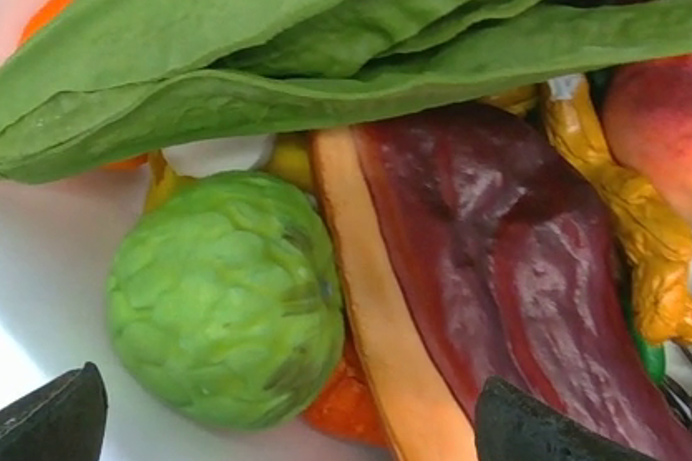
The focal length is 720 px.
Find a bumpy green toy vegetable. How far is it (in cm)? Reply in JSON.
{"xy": [223, 277], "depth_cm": 17.9}
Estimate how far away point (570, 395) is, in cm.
20.5
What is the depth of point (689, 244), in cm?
19.6
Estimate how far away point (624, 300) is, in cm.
21.1
